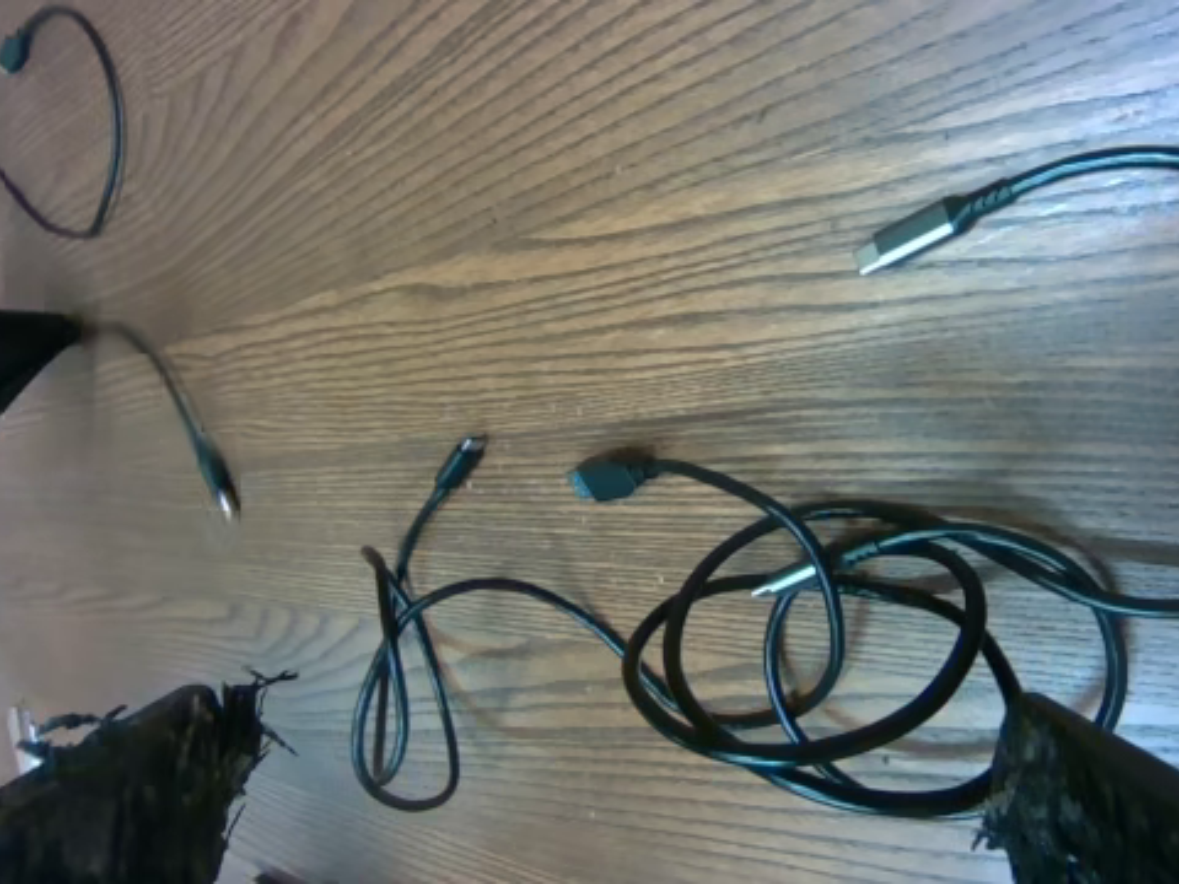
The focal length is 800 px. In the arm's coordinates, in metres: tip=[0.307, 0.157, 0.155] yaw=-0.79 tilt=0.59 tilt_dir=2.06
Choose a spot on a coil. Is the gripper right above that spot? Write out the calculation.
Coil: pixel (880, 644)
Where the gripper would land: (942, 434)
Offset right in the image ≈ -0.012 m
Offset up in the image ≈ -0.071 m
Image right, in the arm's axes = (cos(yaw), sin(yaw)) = (cos(-0.79), sin(-0.79)) = (0.704, -0.710)
Image up, in the arm's axes = (-sin(yaw), cos(yaw)) = (0.710, 0.704)
Move = offset right × image right + offset up × image up = -0.012 × (0.704, -0.710) + (-0.071) × (0.710, 0.704) = (-0.059, -0.041) m
Goal = tip + move = (0.307, 0.157) + (-0.059, -0.041) = (0.248, 0.116) m
Distance to move = √((-0.059)² + (-0.041)²) = 0.072 m
Lined up (within 0.02 m)? 0.072 ≥ 0.02, so no
